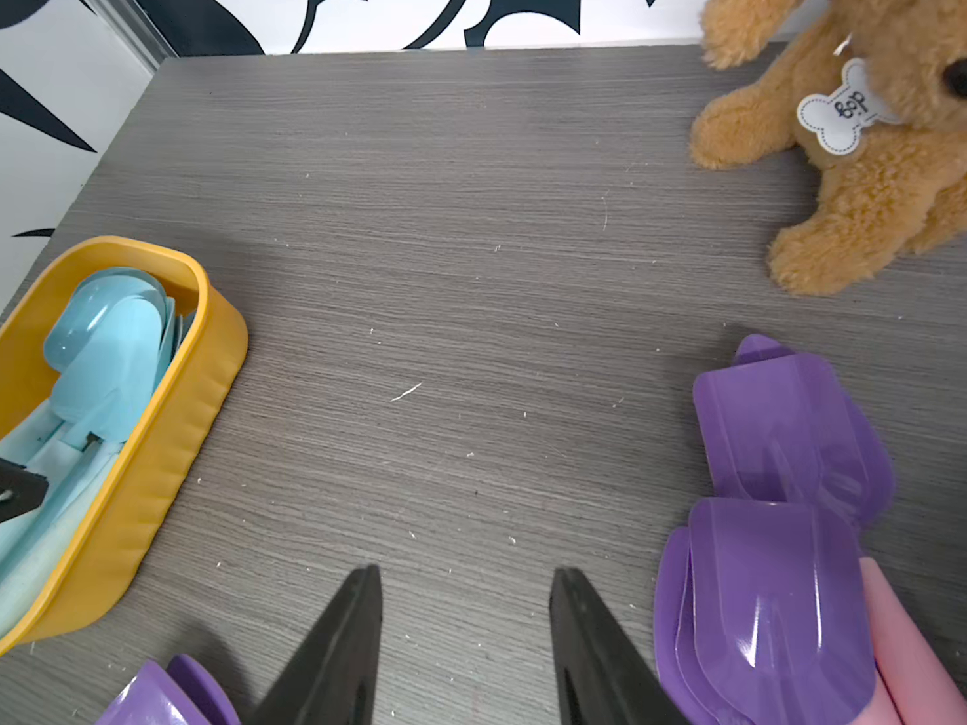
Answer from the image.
Can you tell me the distance from the gripper's fingers to the yellow box @ <8, 381>, in centimetres?
Approx. 41 cm
